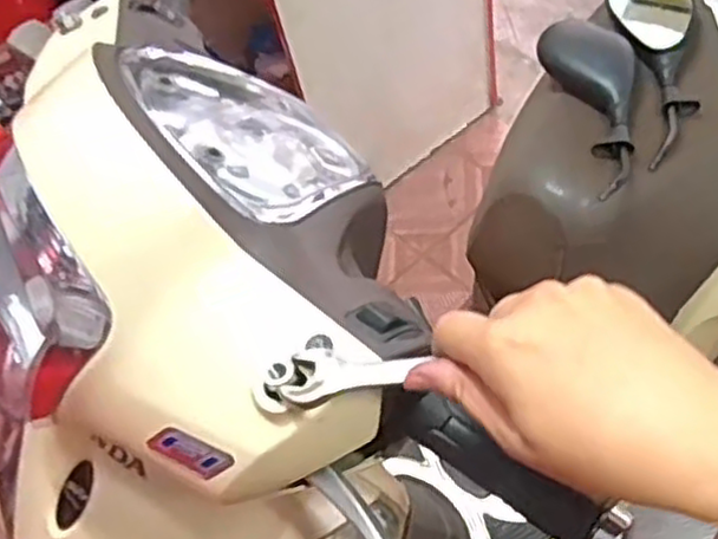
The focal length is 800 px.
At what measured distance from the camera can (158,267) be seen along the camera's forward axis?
1.476 feet

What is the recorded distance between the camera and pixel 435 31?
1.749 m

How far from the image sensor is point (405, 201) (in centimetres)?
190.3

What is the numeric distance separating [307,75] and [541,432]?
4.440 ft

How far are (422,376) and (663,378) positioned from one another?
104 mm

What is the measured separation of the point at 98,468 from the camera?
580mm

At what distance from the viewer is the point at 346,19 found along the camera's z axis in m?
1.568

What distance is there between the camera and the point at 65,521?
600 millimetres

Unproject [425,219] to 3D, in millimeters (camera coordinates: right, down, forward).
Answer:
(170, -114, 1877)

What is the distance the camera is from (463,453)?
1.288 feet

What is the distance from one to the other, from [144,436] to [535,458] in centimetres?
22.7

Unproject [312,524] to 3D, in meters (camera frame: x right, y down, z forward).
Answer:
(-0.024, 0.164, 0.528)

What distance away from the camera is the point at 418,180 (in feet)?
6.351

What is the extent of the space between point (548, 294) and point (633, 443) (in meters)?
0.067

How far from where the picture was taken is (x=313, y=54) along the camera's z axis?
155.8 cm

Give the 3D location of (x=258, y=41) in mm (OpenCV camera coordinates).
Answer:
(-226, -579, 2208)
